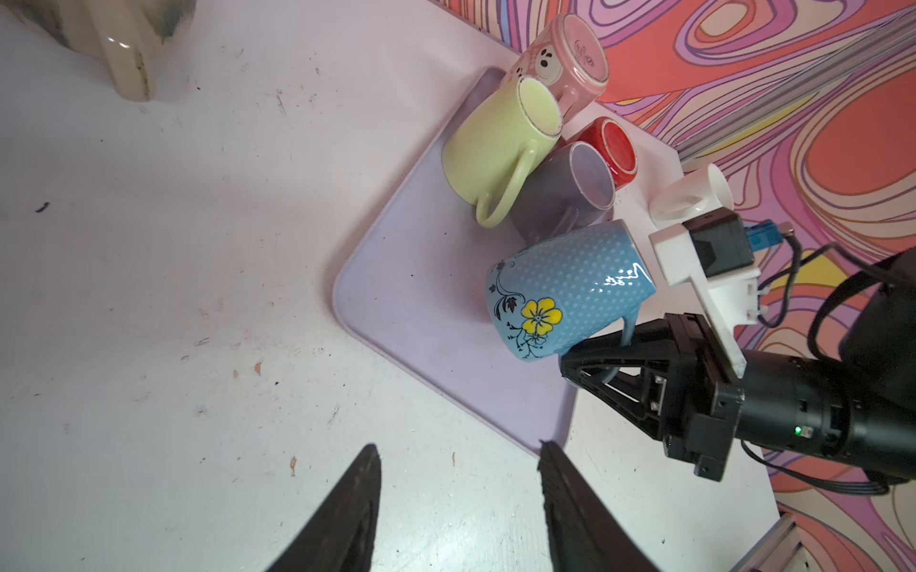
Question: Would the gripper have to move left or right to meet the grey-purple mug @ (564, 199)? Answer in JSON.
Answer: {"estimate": "right"}

Question: Is the closest approach of the TCP's axis to the yellow flower within 3 centimeters? Answer in JSON.
Answer: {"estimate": false}

Question: How far should the fingers shift up or down, in the wrist frame, to be in line with the light green mug @ (507, 136) (centimeters)? Answer in JSON. Positive means up.
Answer: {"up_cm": 6.9}

Question: How far must I translate sideways so my jaws align with the light green mug @ (507, 136) (centimeters)? Answer in JSON. Positive means right.
Answer: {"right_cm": 4.4}

Question: With respect to the TCP, which is closer, the lavender tray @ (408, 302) or the blue mug @ (577, 282)? Answer in JSON.
Answer: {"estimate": "blue mug"}

Question: How far must the end effector move forward until its tips are level with the yellow flower (centimeters)? Answer in JSON.
Answer: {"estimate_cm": 11.6}

Question: wrist camera: gripper needs up or down to point at the grey-purple mug @ (564, 199)? Answer in JSON.
Answer: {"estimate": "up"}

